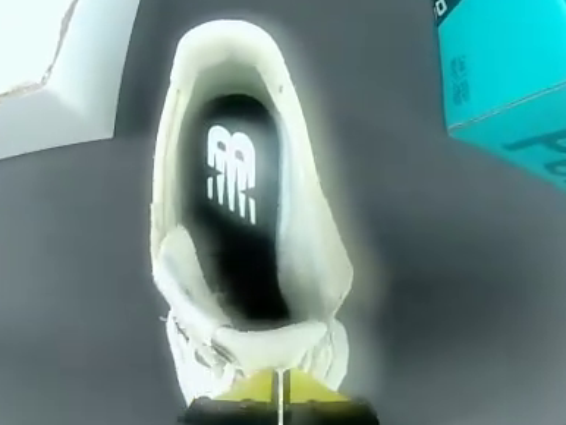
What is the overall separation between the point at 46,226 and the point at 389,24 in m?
0.355

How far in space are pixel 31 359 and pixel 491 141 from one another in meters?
0.467

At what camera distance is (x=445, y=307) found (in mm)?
240

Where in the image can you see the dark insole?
(235, 214)

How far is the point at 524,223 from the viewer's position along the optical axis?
0.844 ft

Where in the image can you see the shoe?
(266,122)

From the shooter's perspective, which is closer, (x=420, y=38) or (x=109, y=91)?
(x=109, y=91)

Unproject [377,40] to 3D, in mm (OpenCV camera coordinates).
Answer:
(85, -161, 244)

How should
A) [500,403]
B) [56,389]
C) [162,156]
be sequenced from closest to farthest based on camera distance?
1. [162,156]
2. [56,389]
3. [500,403]

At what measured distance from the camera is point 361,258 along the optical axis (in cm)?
23.2

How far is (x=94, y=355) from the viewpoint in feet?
0.660

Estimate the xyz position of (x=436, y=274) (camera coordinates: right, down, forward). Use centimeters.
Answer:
(13.2, 5.0, 24.0)

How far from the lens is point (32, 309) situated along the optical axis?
0.196m

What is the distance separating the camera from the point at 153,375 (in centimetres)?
20.7

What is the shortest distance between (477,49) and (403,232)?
0.172 meters

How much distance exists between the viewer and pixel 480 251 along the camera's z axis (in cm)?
24.7

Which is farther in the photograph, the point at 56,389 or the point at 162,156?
the point at 56,389

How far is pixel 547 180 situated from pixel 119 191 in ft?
1.427

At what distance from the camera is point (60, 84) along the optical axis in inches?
5.09
